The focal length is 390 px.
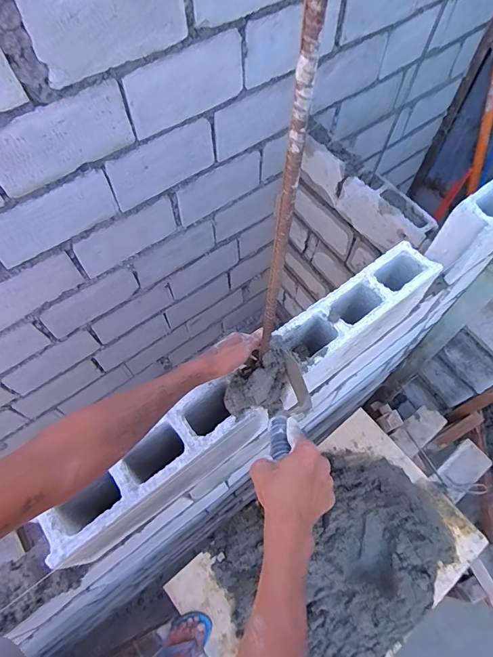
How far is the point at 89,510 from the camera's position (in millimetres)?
635

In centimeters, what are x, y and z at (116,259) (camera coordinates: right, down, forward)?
(-50.6, -27.0, 152.6)

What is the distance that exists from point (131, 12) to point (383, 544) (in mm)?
1505

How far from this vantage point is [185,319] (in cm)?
217.0

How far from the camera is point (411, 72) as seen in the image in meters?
1.808

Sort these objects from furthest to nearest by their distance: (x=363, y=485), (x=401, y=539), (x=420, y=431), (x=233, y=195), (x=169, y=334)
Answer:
(x=169, y=334) → (x=233, y=195) → (x=420, y=431) → (x=363, y=485) → (x=401, y=539)

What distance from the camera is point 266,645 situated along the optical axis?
31.6cm

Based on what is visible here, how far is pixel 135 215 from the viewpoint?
142.6 centimetres

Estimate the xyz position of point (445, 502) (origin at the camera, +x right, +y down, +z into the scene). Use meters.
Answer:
(0.619, 0.543, 1.224)

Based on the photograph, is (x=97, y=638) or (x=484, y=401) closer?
(x=484, y=401)

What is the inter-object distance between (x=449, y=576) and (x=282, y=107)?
5.354ft

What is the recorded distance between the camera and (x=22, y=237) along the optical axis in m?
1.222

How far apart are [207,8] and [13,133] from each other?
0.609 meters

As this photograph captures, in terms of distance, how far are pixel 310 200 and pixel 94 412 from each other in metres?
1.569

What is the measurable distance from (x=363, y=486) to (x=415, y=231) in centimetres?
88.6

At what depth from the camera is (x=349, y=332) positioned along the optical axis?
27.33 inches

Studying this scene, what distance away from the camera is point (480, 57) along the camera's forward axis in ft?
6.873

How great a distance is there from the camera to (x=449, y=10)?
5.626 ft

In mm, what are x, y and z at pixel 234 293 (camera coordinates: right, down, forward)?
(-70, -207, 2328)

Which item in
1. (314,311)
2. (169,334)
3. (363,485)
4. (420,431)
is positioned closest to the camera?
(314,311)

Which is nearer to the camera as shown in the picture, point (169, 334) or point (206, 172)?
point (206, 172)

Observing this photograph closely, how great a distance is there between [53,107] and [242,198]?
2.839ft

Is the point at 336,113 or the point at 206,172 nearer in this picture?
the point at 206,172
